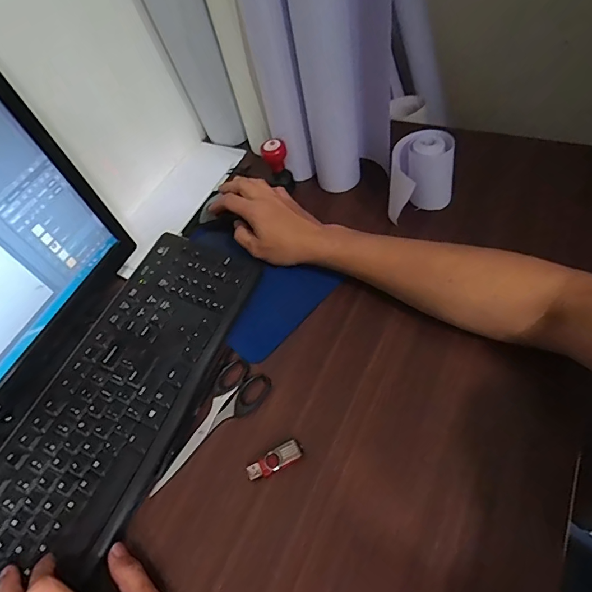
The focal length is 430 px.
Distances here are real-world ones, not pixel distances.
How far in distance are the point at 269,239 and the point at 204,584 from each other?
347mm

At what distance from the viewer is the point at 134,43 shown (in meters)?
0.571

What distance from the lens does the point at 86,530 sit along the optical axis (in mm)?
389

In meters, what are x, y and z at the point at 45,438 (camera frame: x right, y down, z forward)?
(-0.254, 0.144, 0.434)

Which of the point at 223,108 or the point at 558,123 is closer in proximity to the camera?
the point at 223,108

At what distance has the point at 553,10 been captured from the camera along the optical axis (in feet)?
1.994

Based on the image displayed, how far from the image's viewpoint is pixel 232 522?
0.386 metres

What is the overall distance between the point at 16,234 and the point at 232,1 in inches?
13.60

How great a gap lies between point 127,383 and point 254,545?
20.7 centimetres

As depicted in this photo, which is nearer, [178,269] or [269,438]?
[269,438]

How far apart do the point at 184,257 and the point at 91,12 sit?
316 mm

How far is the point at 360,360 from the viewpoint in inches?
17.85

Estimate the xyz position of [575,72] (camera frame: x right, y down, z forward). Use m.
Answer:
(0.499, -0.399, 0.767)

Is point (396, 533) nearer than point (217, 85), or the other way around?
point (396, 533)

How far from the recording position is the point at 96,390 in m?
0.455

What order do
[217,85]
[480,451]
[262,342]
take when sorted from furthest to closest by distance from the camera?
[217,85] → [262,342] → [480,451]

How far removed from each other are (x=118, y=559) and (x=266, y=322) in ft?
0.853

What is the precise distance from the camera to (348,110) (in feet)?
1.733

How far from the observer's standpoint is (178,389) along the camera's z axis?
450mm

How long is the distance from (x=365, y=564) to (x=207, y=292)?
1.041ft

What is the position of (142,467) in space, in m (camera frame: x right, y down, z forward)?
(-0.149, 0.167, 0.417)

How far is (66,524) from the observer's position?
15.38 inches

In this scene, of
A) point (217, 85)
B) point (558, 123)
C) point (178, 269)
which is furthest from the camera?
point (558, 123)
